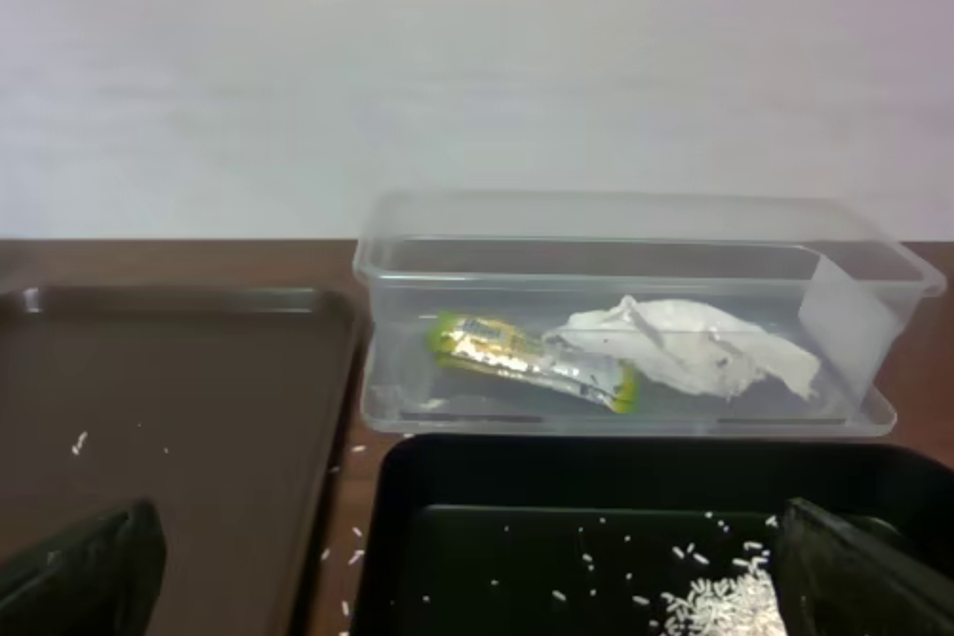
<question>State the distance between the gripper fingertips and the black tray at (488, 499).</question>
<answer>22.7 cm</answer>
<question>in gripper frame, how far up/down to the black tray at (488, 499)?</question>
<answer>down by 14.0 cm</answer>
